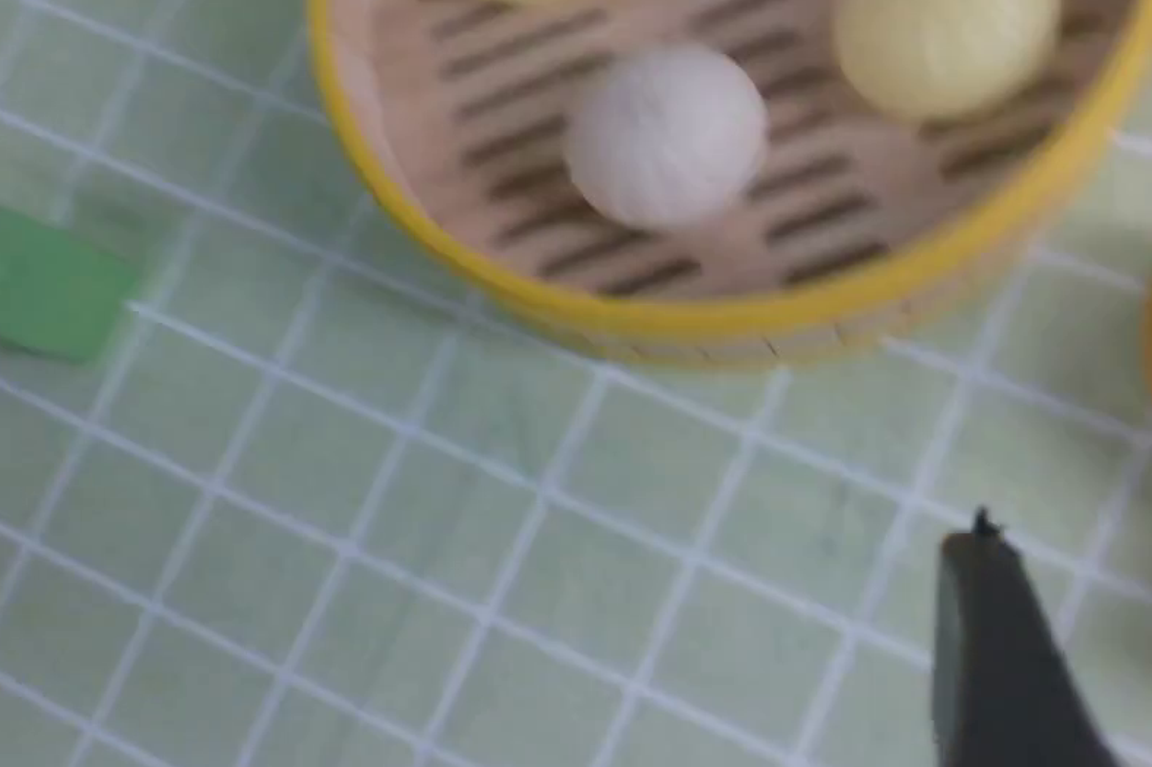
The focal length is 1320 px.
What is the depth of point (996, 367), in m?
0.364
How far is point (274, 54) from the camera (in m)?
0.437
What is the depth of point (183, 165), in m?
0.436
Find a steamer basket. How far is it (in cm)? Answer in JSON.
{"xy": [886, 212], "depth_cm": 35.1}
